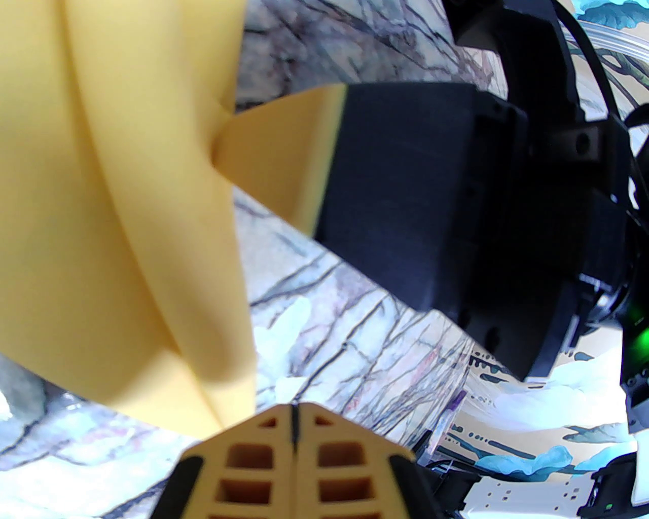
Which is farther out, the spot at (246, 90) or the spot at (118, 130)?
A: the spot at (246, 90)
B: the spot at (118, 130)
A
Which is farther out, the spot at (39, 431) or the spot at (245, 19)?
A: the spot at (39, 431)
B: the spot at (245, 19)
B
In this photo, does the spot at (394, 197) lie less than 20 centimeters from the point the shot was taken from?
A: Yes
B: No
A
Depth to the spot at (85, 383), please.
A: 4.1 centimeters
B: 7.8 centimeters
B
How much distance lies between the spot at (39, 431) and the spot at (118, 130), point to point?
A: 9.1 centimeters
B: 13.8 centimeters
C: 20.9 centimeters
A
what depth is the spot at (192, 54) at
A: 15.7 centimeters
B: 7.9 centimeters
B
